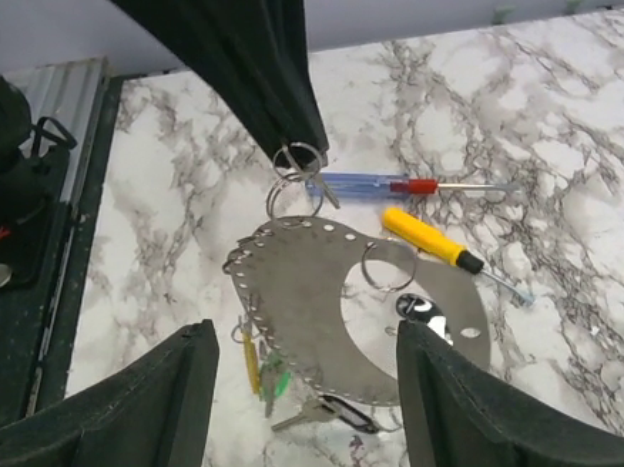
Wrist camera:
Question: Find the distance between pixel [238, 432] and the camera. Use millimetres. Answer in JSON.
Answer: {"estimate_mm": 380}

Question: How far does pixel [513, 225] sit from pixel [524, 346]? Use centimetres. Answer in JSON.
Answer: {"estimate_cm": 12.4}

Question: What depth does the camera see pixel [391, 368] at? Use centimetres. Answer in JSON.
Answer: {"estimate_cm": 40.1}

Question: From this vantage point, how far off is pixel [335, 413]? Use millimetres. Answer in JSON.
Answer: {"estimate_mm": 377}

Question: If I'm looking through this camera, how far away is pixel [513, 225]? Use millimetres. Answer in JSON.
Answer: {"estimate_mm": 485}

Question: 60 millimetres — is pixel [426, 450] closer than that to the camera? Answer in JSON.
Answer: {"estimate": false}

